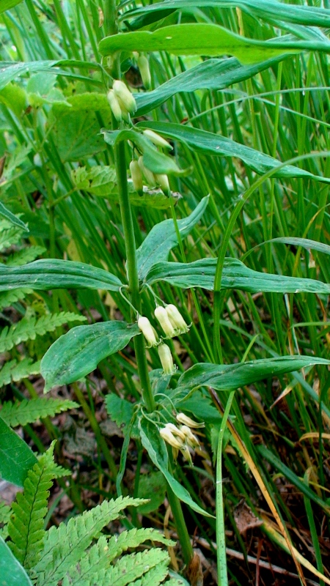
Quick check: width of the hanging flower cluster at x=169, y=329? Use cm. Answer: Looks like 3 centimeters.
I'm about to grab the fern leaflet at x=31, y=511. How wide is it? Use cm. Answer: That'd be about 2 centimeters.
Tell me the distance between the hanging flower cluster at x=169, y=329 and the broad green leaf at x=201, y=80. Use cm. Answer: Around 16 centimeters, point to point.
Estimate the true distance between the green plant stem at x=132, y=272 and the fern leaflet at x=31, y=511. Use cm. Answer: About 17 centimeters apart.
